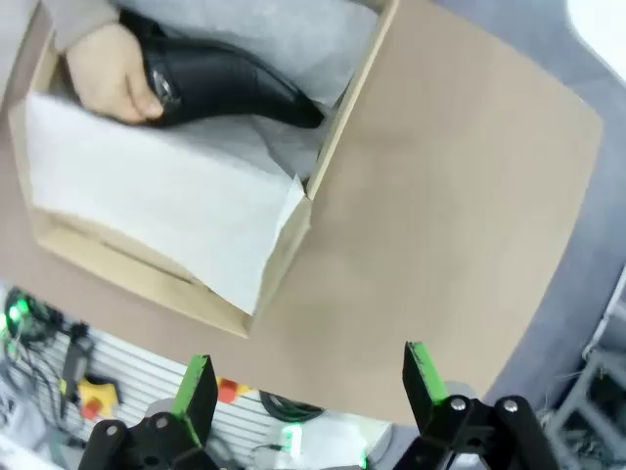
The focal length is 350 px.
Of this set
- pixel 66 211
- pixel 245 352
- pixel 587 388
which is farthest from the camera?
pixel 587 388

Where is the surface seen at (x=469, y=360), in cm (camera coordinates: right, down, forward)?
(25.3, 18.7, 50.9)

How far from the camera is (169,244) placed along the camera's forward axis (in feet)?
1.303

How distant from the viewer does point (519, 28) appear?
1.128 metres

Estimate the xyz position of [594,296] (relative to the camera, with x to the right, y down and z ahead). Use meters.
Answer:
(1.521, 0.283, 1.463)

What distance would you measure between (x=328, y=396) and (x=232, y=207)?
34.4 cm

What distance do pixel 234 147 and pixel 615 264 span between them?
2.058 meters

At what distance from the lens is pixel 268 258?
361 millimetres

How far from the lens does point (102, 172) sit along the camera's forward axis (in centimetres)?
33.2

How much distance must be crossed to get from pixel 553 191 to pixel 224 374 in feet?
1.855

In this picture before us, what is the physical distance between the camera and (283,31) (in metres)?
0.290

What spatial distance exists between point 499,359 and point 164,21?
25.94 inches

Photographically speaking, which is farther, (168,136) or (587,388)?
(587,388)

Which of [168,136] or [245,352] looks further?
[245,352]

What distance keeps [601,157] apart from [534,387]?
127.3 centimetres

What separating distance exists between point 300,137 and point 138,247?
26.4 cm

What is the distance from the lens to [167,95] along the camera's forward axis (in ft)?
0.968

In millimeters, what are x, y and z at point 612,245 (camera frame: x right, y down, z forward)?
(1591, 9, 1389)

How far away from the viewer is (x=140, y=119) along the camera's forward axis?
298 mm

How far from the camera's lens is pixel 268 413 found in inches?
25.35

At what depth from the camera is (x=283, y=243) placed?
0.341 meters

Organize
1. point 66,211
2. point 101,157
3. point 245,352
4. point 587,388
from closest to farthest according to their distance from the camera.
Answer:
point 101,157 < point 66,211 < point 245,352 < point 587,388

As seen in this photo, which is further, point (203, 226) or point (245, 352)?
point (245, 352)
